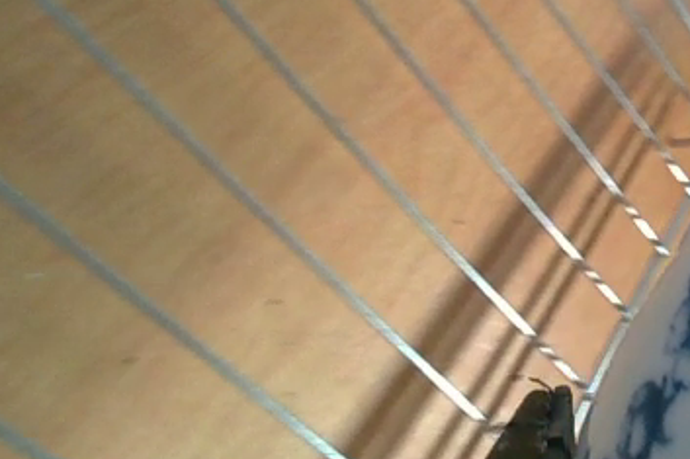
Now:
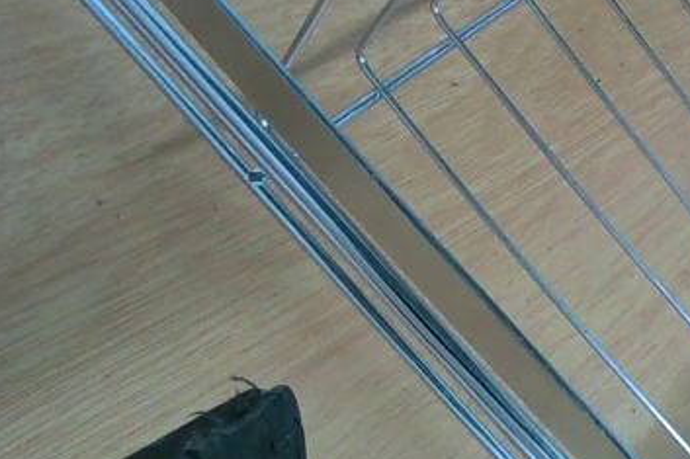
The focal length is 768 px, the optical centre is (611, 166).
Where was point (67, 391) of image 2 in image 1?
out of view
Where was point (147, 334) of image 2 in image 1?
out of view
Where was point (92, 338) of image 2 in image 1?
out of view
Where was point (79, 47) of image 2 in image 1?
out of view
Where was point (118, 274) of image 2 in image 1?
out of view
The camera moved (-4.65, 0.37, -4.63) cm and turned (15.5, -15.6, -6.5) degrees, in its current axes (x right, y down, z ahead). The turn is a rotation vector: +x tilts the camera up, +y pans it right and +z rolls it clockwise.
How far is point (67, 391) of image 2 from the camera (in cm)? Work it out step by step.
Match in image 1: out of view, so can't triangulate
Estimated depth: about 16.8 cm
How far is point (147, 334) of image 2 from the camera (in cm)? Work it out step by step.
Match in image 1: out of view, so can't triangulate
Estimated depth: about 17.9 cm
